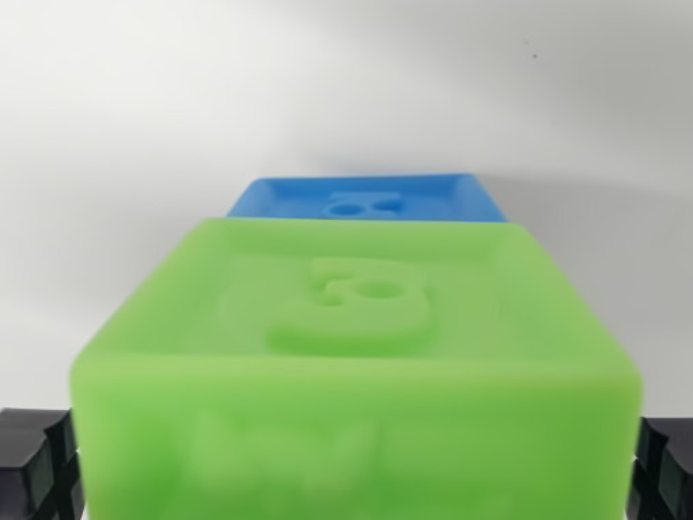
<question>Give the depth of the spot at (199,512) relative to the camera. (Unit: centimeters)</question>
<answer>7.2</answer>
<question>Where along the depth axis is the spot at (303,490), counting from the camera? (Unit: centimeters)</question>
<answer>7.3</answer>
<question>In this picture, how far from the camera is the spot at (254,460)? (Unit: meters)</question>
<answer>0.071</answer>
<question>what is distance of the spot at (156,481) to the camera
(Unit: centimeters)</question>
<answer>7.0</answer>
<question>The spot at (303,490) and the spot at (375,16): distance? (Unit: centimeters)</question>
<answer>11.5</answer>
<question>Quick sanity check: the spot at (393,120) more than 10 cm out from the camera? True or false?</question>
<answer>True.</answer>
